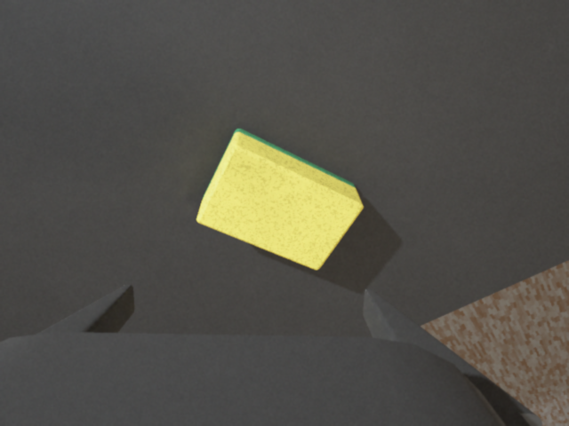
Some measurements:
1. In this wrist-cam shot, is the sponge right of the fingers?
yes
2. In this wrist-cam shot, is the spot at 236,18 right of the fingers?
no
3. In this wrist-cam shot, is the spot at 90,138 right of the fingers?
no
